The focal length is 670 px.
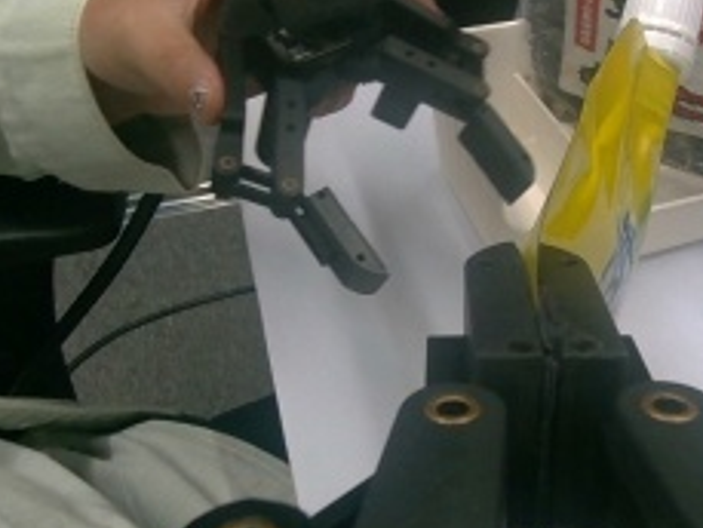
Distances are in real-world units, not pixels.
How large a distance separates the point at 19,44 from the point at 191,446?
0.783 feet

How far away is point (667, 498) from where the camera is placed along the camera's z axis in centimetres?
5.5

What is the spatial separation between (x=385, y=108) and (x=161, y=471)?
244 millimetres

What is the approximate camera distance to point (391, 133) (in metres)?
0.474

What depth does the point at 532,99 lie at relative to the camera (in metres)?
0.402

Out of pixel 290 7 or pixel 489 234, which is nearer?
pixel 290 7

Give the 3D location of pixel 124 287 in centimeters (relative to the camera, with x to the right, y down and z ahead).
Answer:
(-41.3, 4.2, 133.1)

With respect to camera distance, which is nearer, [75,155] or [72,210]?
[75,155]

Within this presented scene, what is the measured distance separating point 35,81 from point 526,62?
0.872ft

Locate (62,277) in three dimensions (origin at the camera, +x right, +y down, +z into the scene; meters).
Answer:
(-0.526, 0.024, 1.347)

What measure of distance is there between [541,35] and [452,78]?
118 mm

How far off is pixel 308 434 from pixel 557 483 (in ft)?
0.847

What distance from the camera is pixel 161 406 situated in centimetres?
116.8

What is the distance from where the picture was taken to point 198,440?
435 millimetres

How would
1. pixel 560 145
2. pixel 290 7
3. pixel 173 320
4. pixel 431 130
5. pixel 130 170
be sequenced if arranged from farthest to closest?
1. pixel 173 320
2. pixel 431 130
3. pixel 560 145
4. pixel 130 170
5. pixel 290 7

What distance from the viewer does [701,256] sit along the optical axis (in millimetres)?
370

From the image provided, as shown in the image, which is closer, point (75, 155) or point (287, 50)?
point (287, 50)

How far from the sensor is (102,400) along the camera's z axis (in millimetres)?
1188

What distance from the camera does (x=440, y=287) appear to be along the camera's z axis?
0.377 m

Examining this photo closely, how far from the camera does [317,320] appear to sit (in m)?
0.370

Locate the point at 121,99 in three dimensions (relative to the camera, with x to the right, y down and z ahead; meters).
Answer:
(-0.105, -0.077, 0.333)

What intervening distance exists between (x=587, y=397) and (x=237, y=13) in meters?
0.219

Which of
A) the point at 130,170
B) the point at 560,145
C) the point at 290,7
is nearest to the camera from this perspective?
the point at 290,7
